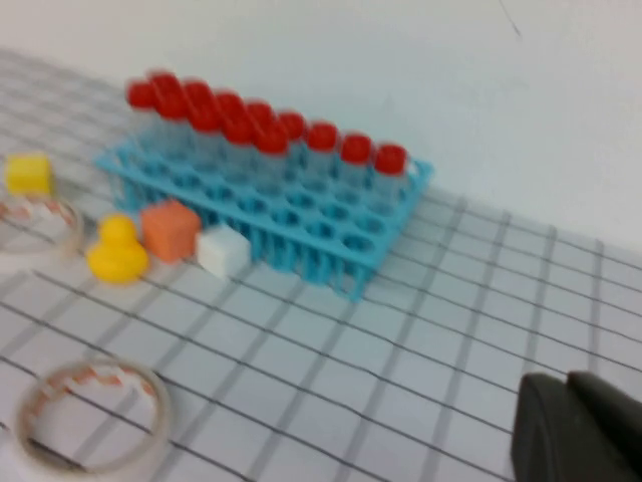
Point to a rack, then give the depth in inches. (330, 237), 20.6 inches
If you measured straight from the spot at pixel (51, 185) to the spot at pixel (633, 195) with a ruler, what would you get? Give it in inches. approx. 22.7 inches
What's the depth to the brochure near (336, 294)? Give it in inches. brochure not visible
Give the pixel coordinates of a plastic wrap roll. not visible
